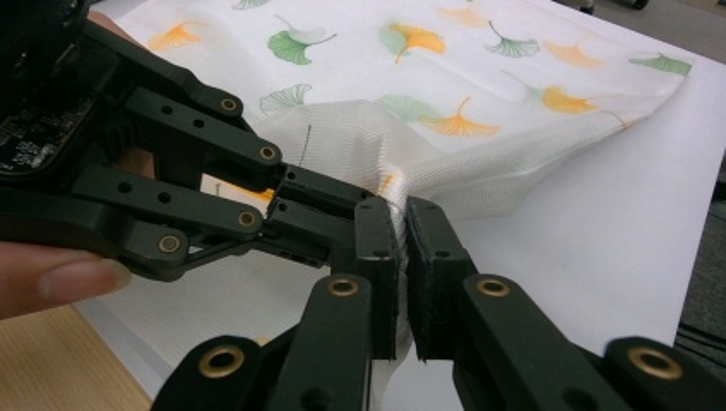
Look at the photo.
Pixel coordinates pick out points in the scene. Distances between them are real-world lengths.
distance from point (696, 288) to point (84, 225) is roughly 117.2cm
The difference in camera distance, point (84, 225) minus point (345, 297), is 2.4cm.
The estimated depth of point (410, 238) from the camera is 9.1cm.
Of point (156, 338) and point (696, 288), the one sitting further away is point (696, 288).
